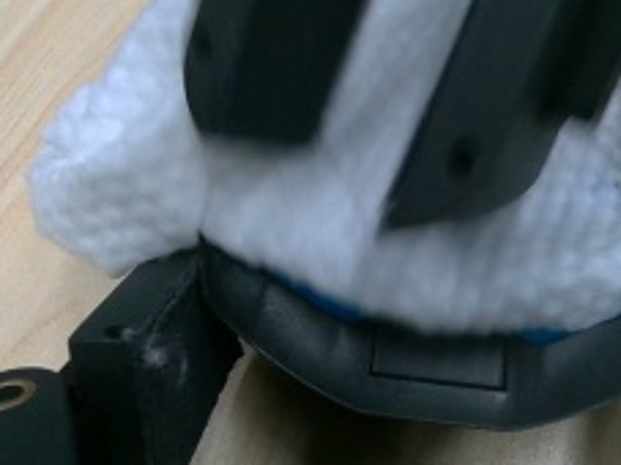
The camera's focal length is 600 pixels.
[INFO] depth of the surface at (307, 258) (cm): 7.0
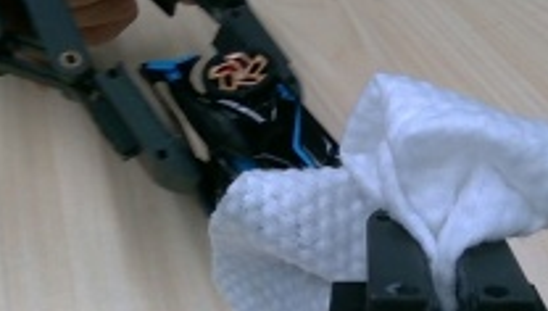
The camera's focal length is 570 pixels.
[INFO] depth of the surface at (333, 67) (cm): 28.5
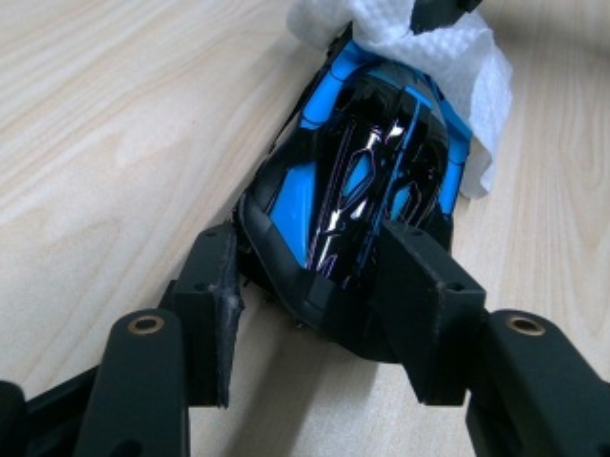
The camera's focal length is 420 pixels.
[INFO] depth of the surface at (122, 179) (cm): 13.8
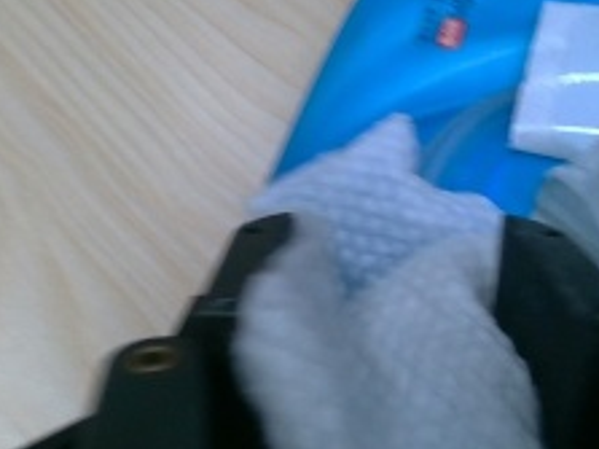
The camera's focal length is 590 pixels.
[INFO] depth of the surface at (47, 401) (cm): 15.2
